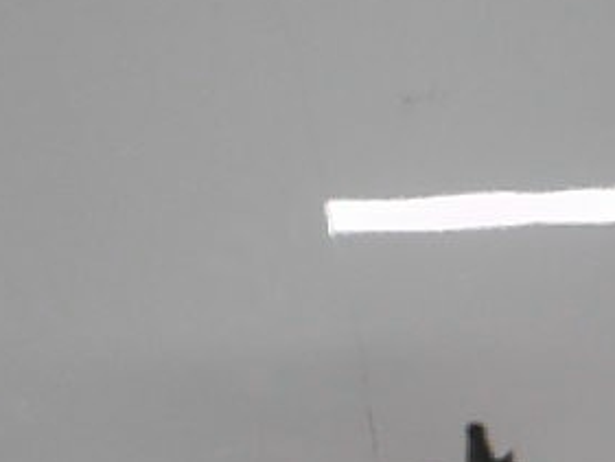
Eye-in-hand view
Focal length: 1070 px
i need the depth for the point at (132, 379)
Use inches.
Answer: 13.0 inches.
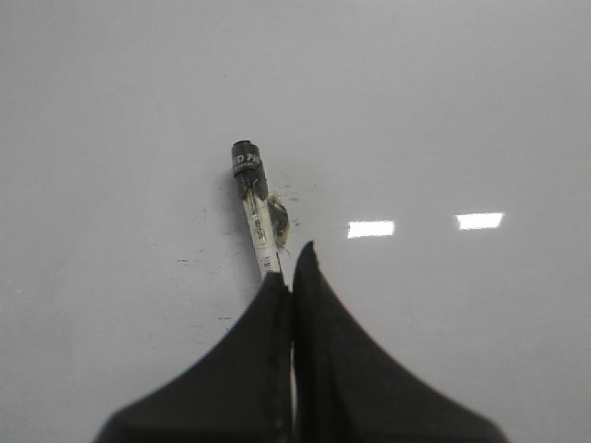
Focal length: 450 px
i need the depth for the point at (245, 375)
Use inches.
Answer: 2.8 inches.
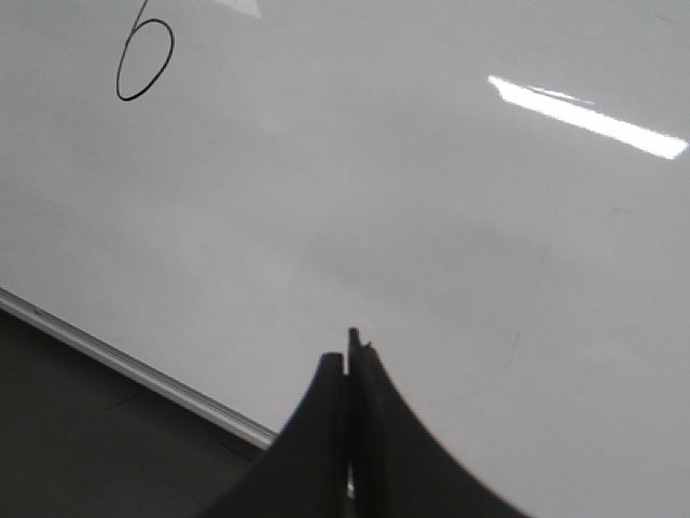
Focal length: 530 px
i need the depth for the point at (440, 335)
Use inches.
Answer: 13.8 inches.
